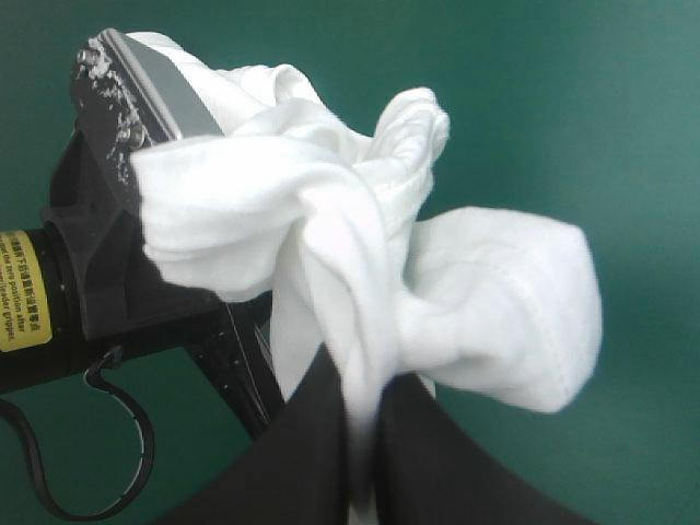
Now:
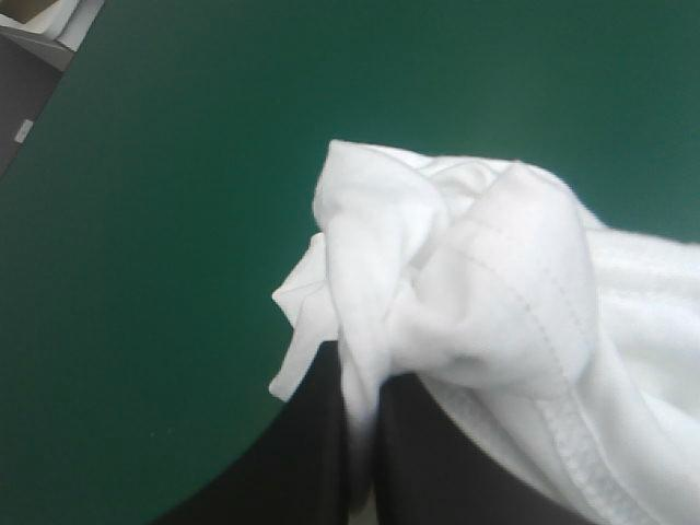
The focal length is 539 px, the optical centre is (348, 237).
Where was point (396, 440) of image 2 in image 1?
on the gripper
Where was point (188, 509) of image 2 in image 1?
on the gripper
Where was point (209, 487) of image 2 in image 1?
on the gripper
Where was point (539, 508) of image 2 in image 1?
on the gripper
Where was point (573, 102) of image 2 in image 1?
out of view
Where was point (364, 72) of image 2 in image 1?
out of view
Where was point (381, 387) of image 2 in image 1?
on the gripper
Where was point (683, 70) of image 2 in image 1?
out of view
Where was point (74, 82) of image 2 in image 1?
out of view
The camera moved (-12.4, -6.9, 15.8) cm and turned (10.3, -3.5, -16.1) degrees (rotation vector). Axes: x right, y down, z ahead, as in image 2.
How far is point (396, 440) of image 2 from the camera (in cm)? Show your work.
In image 1: it moves with the camera, so can't triangulate
Depth ≈ 7.9 cm
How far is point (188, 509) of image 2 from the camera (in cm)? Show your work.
In image 1: it moves with the camera, so can't triangulate
Depth ≈ 6.2 cm
